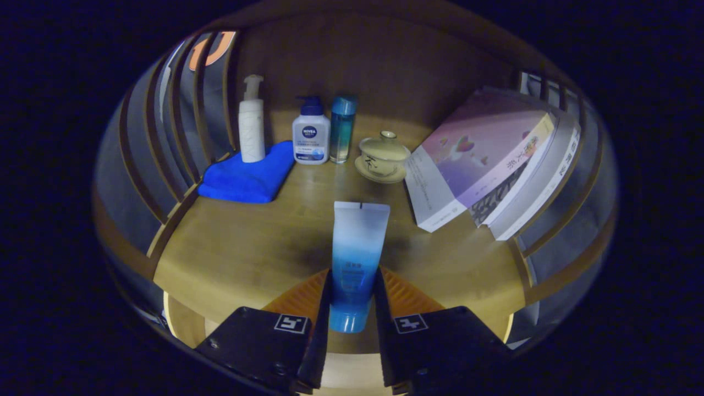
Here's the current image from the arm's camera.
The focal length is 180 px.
[request] Depth to the white pump bottle near (251, 124), please.
[reply] 22.6 centimetres
[request] Judging by the image, how wide do you think the blue-and-white squeeze tube is?
[reply] 3.1 centimetres
[request] Next: the blue pump or the wooden countertop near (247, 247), which is closer to the camera?
[reply] the wooden countertop
